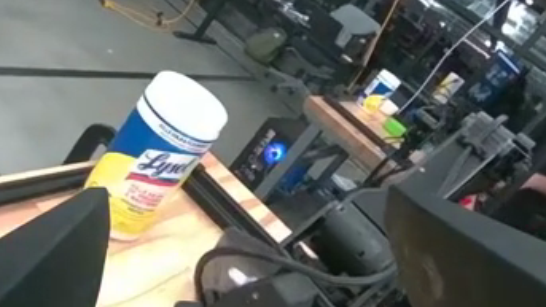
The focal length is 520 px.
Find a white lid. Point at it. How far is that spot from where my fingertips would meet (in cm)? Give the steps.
Where the fingertips would meet: at (254, 198), depth ≈ 11.0 cm
White lid: at (188, 105), depth ≈ 63.2 cm
Ahead = object depth - fingertip depth = 63.2 - 11.0 = 52.2 cm
Right of the fingertips ≈ -3.3 cm
Down from the fingertips ≈ -2.2 cm
Distance = √(ahead² + right² + down²) = √(52.2² + (-3.3)² + (-2.2)²) = 52.4 cm
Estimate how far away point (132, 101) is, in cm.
323.9
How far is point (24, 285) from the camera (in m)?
0.067
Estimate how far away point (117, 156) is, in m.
0.648
